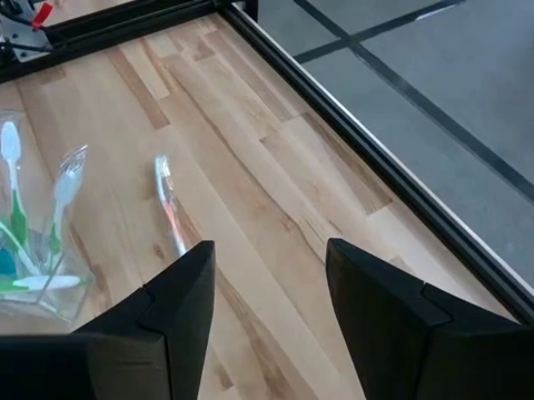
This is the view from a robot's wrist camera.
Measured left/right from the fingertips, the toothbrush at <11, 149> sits 19.1 cm left.
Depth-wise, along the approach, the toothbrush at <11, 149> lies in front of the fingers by 18.1 cm.
